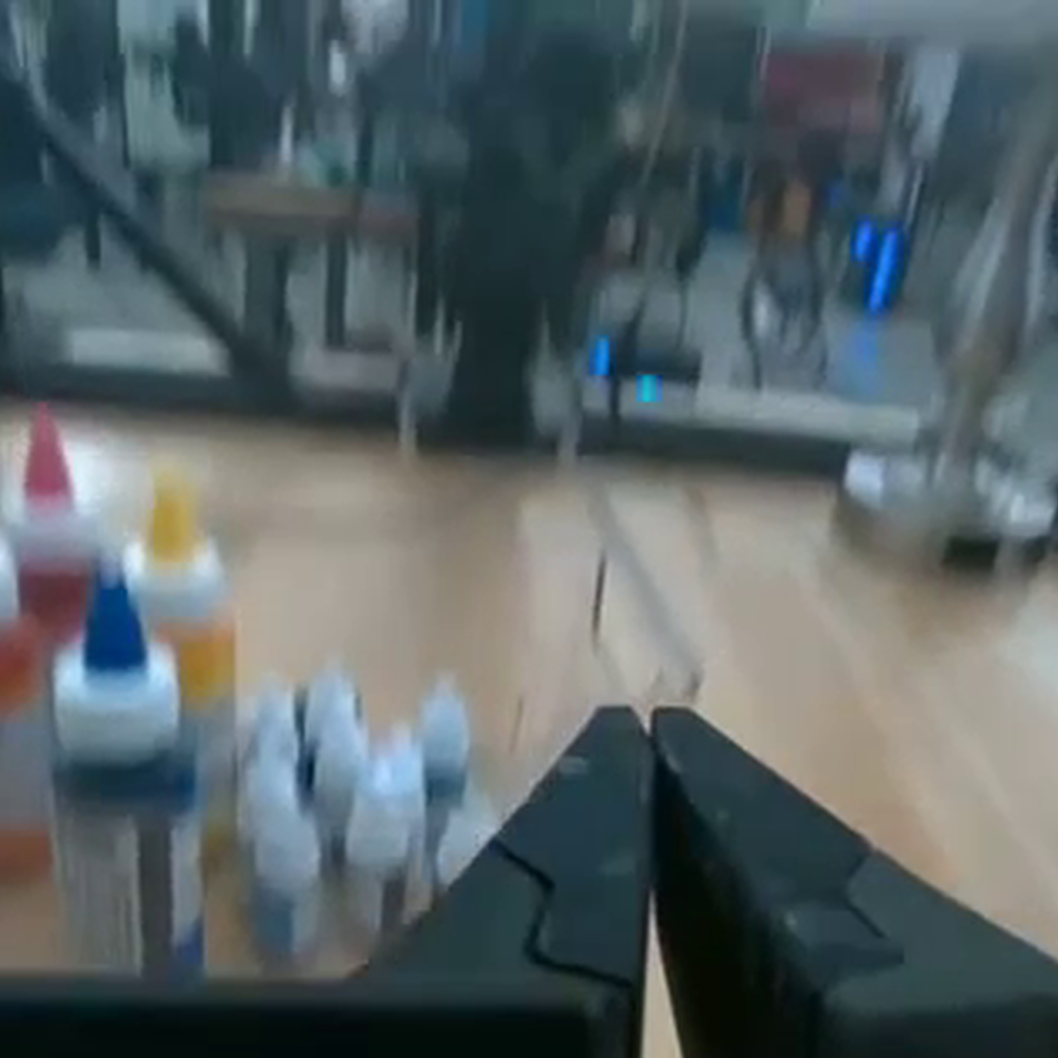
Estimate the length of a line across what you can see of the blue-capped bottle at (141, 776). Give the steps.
Physical size ≈ 3.0 cm
Edge pixels: (58, 776), (195, 776)
Apparent size = 195 - 58 = 137 px
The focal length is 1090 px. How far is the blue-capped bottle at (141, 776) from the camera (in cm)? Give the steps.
Depth = focal length · physical size / apparent size = 1090 · 3.0 / 137 = 23.9 cm
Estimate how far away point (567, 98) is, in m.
0.559
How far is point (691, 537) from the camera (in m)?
0.630
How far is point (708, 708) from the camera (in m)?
0.453
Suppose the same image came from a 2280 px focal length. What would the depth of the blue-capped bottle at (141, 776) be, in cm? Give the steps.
Depth = focal length · physical size / apparent size = 2280 · 3.0 / 137 = 49.9 cm
